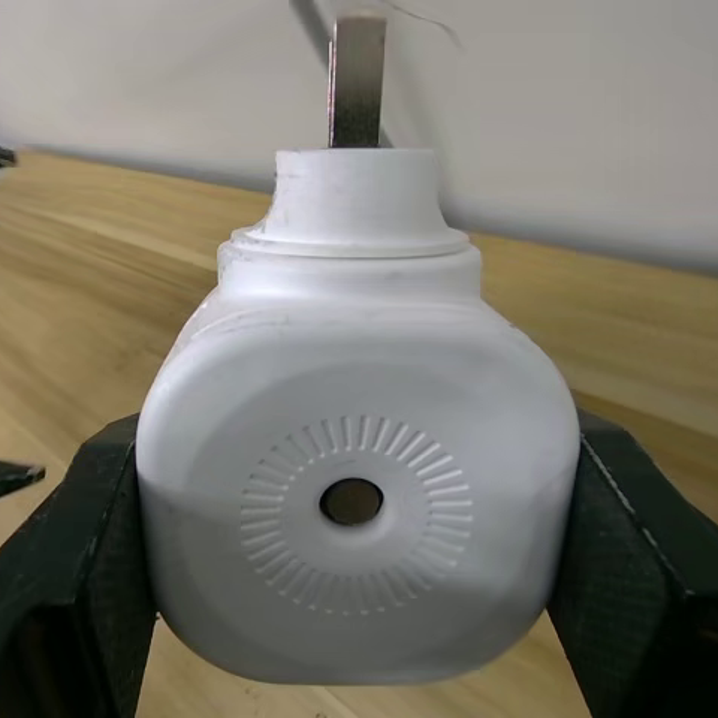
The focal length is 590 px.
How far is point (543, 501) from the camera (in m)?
0.073
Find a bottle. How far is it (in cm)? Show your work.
Location: (356, 442)
Edge pixels: (357, 150), (357, 682)
Apparent size = 682 - 150 = 532 px
True size ≈ 6.9 cm
Distance from the camera = focal length × true size / apparent size = 590 × 6.9 / 532 = 7.7 cm
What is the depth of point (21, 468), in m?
0.147
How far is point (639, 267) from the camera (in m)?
0.223
